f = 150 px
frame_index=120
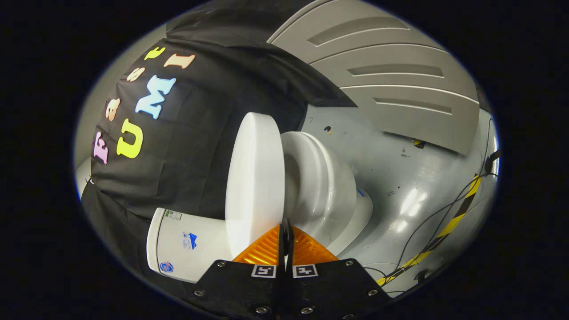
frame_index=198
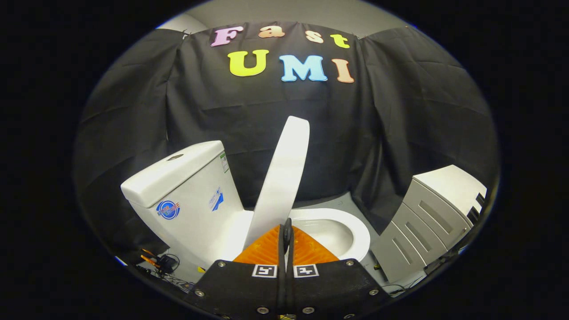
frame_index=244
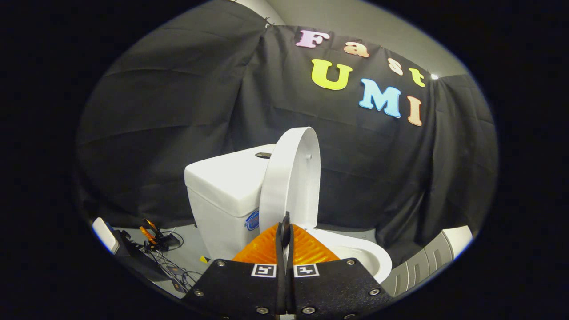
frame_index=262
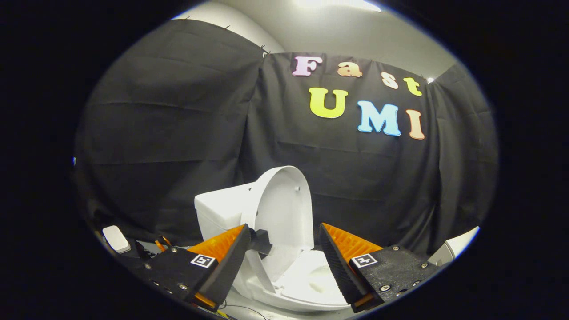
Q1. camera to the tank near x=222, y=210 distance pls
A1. 0.232 m

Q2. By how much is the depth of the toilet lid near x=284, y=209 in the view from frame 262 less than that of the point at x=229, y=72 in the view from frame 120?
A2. 0.406 m

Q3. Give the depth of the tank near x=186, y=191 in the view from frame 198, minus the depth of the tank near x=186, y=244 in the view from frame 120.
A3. -0.061 m

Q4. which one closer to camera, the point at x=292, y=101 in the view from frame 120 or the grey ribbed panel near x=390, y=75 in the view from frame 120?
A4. the grey ribbed panel near x=390, y=75 in the view from frame 120

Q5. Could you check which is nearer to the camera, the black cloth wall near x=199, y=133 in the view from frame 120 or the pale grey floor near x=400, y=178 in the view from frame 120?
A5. the pale grey floor

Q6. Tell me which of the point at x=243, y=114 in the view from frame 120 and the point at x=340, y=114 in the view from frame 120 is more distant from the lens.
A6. the point at x=243, y=114 in the view from frame 120

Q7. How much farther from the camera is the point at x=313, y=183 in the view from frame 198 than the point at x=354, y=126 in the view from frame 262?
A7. 0.167 m

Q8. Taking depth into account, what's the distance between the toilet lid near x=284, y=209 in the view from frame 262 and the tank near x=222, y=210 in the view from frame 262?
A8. 0.231 m

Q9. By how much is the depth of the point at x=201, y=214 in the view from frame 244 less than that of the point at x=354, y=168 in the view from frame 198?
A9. 1.124 m

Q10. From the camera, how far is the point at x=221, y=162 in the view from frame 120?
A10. 1.015 m

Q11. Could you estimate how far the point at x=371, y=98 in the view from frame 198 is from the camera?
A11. 1.036 m

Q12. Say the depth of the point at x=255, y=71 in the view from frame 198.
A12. 0.922 m

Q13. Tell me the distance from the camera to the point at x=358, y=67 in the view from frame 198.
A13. 0.969 m

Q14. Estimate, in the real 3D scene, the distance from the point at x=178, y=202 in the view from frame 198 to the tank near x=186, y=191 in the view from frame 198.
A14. 0.038 m

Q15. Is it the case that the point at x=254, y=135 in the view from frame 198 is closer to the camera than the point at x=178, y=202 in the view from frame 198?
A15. no

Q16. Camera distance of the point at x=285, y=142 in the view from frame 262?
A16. 1.193 m

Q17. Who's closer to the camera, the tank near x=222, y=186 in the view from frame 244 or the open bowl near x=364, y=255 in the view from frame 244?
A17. the tank

